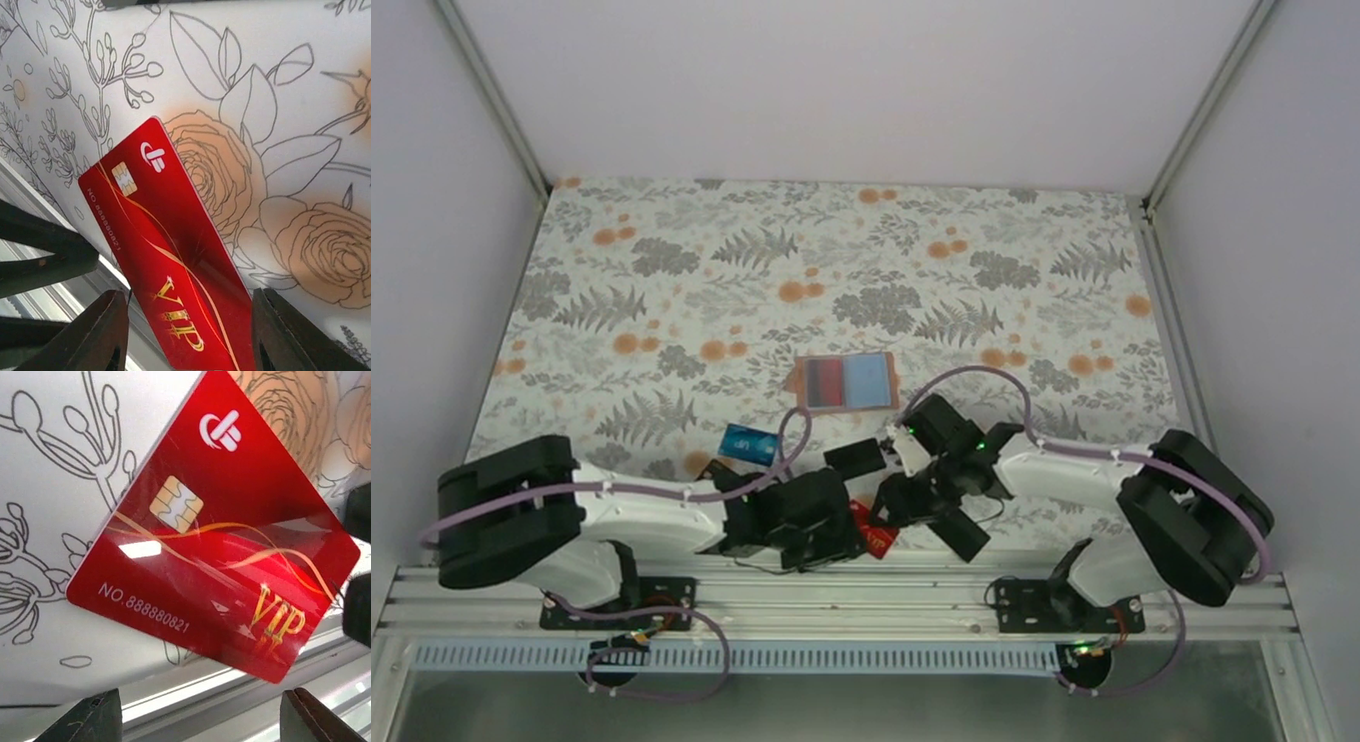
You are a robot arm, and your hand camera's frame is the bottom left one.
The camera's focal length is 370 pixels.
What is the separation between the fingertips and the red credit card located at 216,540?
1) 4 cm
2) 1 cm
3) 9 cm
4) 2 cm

1

